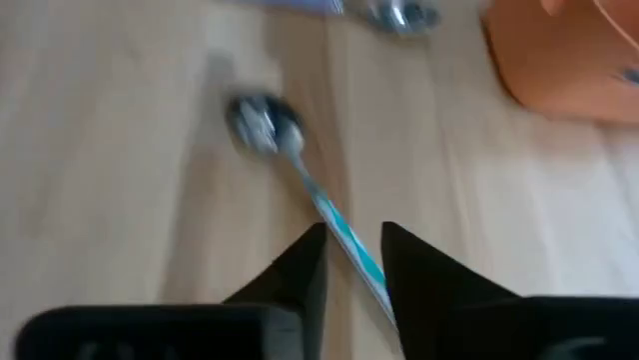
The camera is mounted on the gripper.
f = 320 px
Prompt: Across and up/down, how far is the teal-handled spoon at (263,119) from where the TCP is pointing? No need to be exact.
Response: 5 cm left and 2 cm up.

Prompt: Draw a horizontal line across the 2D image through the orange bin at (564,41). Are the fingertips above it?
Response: No.

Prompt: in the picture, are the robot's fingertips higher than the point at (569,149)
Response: No.

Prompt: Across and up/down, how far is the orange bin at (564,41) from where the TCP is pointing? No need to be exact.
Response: 14 cm right and 7 cm up.

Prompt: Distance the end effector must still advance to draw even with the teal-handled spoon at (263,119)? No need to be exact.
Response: 8 cm from the fingertips.

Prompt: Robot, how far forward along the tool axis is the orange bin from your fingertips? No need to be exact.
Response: About 12 cm.

